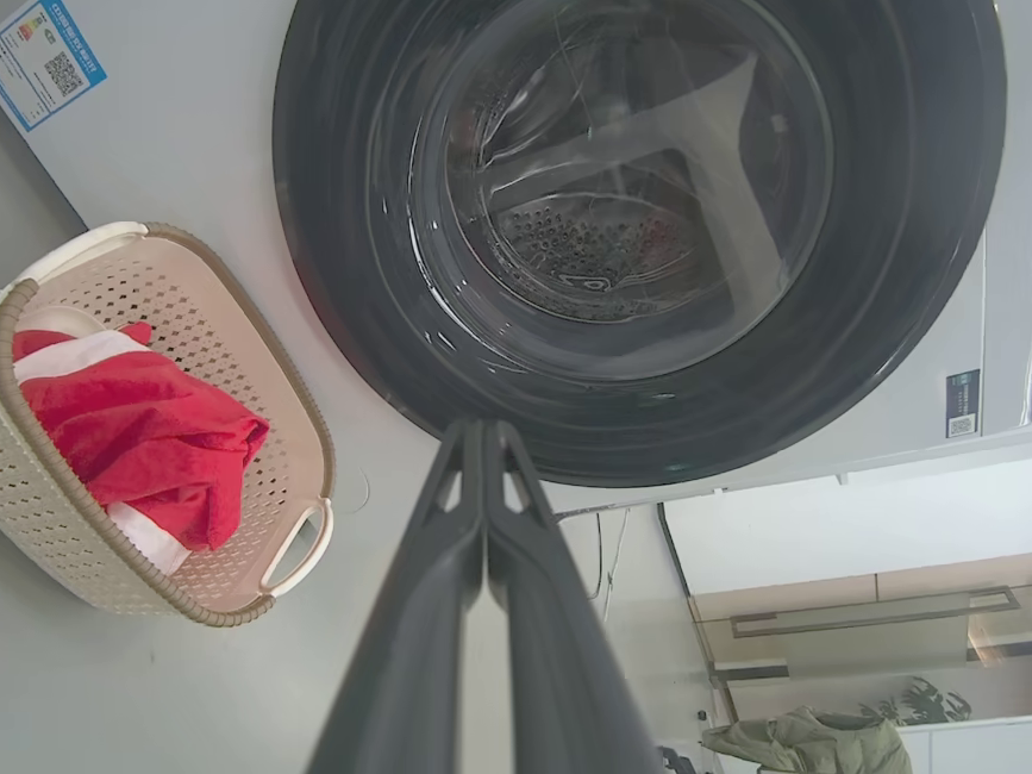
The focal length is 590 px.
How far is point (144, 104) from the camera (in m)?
0.41
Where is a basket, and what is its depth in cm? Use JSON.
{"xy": [20, 474], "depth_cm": 29.0}
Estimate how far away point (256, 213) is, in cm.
43.6
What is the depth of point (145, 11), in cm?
37.3
